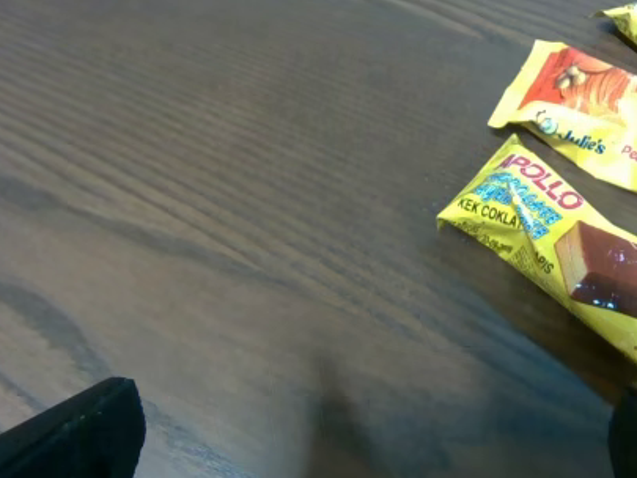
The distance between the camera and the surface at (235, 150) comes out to twenty-five centimetres.
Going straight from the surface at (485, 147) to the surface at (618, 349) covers eleven centimetres.
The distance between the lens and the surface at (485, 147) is twenty-four centimetres.
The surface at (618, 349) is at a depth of seventeen centimetres.
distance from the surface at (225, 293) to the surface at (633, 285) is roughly fifteen centimetres
